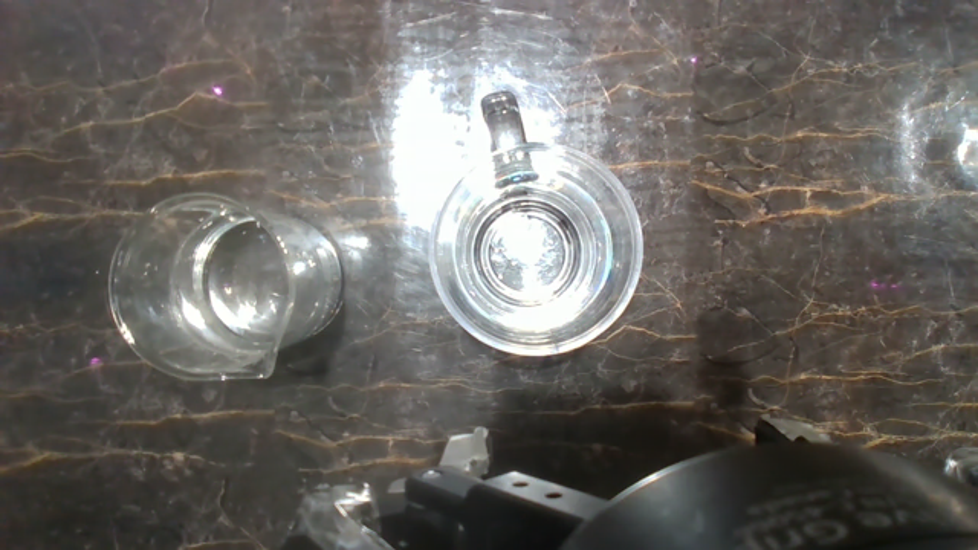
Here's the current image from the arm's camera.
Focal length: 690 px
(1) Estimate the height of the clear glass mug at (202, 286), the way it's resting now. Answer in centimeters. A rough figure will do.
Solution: around 11 cm
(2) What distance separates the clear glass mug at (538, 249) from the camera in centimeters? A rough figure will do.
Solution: around 42 cm
